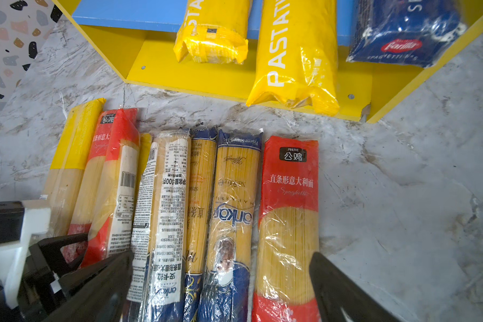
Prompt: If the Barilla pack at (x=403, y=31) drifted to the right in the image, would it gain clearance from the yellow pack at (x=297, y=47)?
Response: Yes.

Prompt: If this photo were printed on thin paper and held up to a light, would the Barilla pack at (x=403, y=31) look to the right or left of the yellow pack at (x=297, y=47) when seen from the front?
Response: Right.

